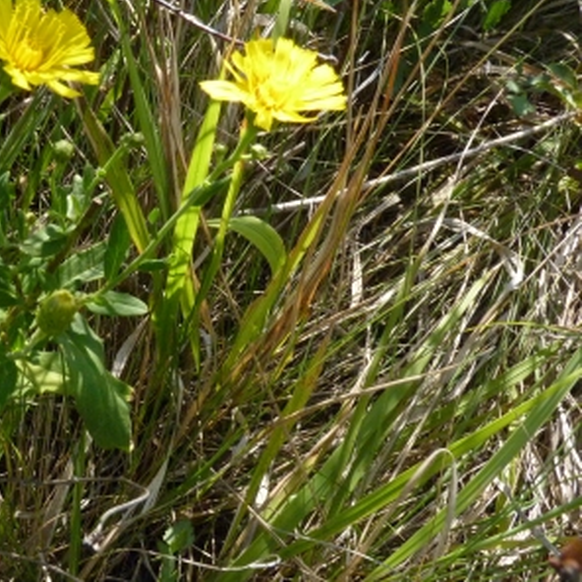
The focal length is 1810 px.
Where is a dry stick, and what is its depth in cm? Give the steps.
Location: (423, 166)
Endpoints: (238, 213), (577, 115)
Apparent size = √((577 - 238)² + (213 - 115)²) = 353 px
Physical size ≈ 12.1 cm
Distance from the camera = focal length × physical size / apparent size = 1810 × 12.1 / 353 = 62.0 cm
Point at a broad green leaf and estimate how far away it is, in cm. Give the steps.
Location: (185, 236)
Endpoints: (164, 358), (211, 101)
Apparent size = √((211 - 164)² + (358 - 101)²) = 261 px
Physical size ≈ 8.2 cm
Distance from the camera = focal length × physical size / apparent size = 1810 × 8.2 / 261 = 56.9 cm
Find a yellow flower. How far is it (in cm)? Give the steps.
Location: (278, 83)
Endpoints: (201, 83), (341, 89)
Apparent size = √((341 - 201)² + (89 - 83)²) = 140 px
Physical size ≈ 4.1 cm
Distance from the camera = focal length × physical size / apparent size = 1810 × 4.1 / 140 = 53.0 cm
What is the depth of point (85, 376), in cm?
51.9
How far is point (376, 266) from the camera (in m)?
0.629
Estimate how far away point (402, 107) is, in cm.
66.8
